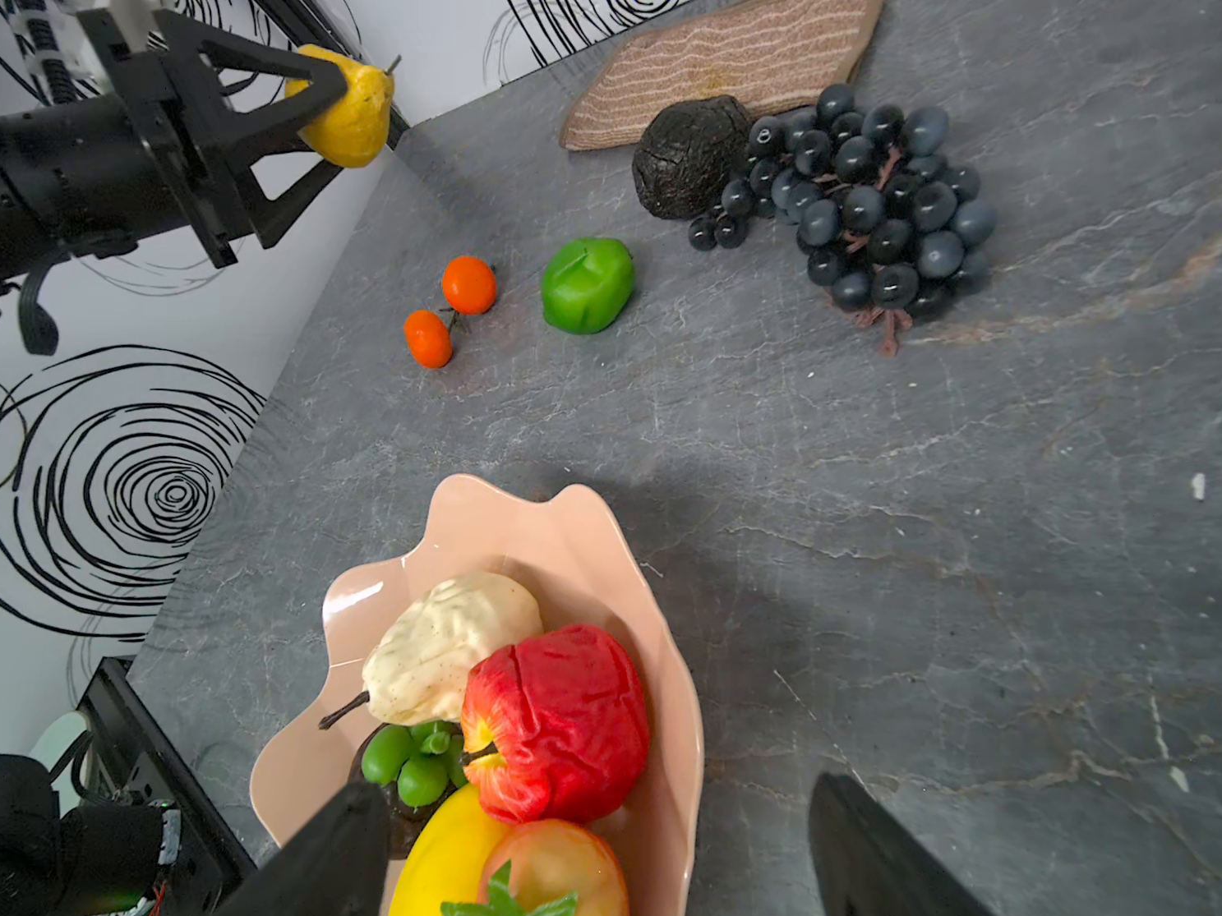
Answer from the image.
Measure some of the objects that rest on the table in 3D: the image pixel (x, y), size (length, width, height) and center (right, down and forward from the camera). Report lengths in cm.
1. black grape bunch: [893, 230], [15.3, 8.3, 5.0], [11.2, -11.7, 28.9] cm

